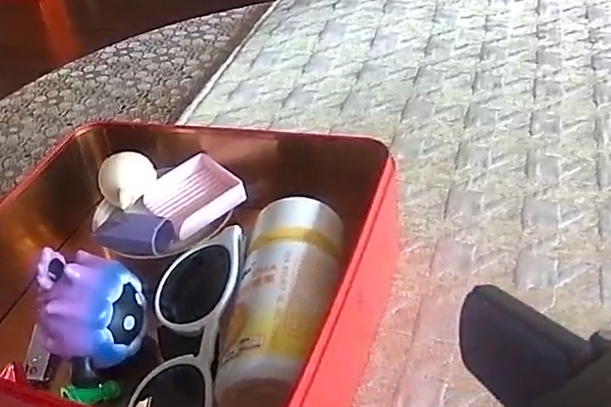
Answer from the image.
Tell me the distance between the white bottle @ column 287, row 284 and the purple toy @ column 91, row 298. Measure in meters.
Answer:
0.083
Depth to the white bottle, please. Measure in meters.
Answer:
0.288
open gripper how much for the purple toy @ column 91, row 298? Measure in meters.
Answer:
0.048
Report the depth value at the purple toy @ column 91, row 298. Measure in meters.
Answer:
0.301
